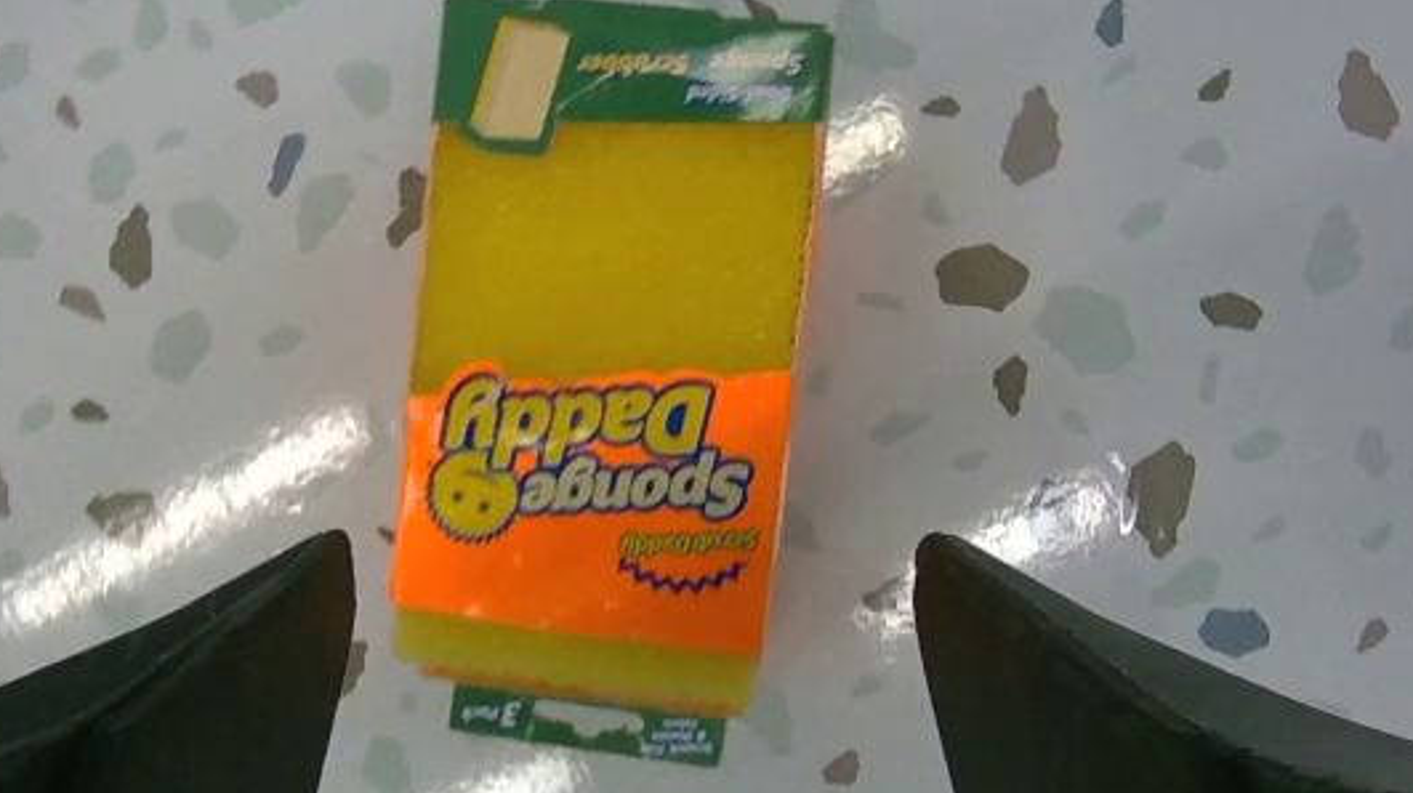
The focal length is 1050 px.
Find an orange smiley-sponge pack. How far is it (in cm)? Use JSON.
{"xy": [629, 147], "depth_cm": 18.5}
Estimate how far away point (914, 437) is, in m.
0.248
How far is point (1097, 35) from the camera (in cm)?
23.9
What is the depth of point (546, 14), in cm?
18.4
